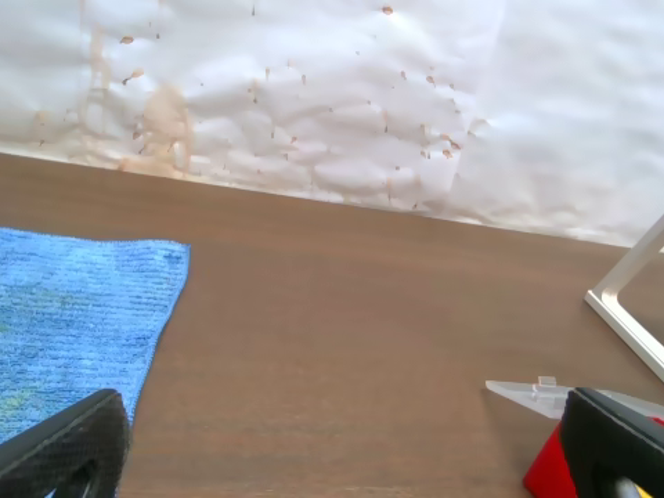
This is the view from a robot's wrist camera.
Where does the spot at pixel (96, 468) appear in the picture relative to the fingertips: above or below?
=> below
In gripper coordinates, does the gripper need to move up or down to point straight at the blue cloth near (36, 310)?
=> down
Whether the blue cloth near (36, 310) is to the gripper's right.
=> no
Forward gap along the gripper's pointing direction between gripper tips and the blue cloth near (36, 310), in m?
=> approximately 0.194 metres
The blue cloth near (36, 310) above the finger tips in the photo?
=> yes
